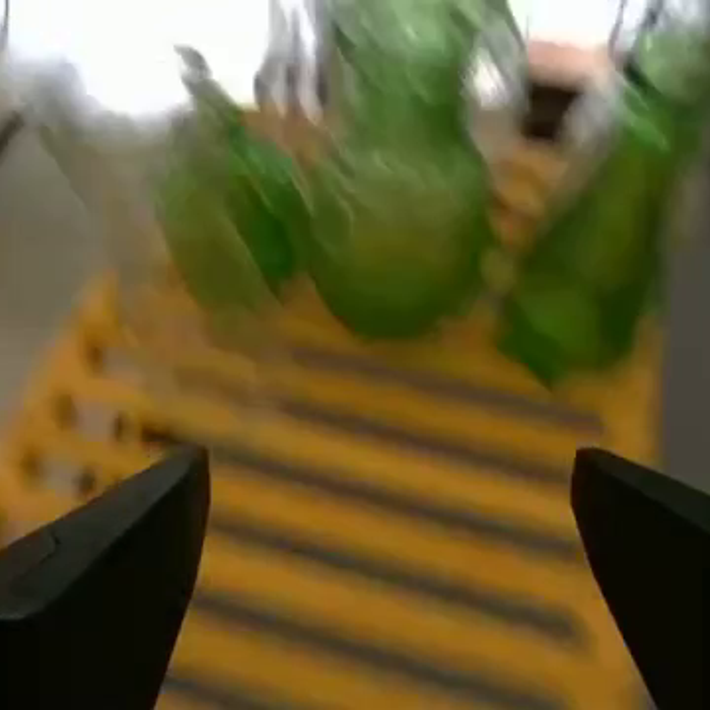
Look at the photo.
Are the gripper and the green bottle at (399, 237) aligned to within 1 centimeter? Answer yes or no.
No
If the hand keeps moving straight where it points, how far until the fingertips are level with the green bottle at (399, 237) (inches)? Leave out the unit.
5.1
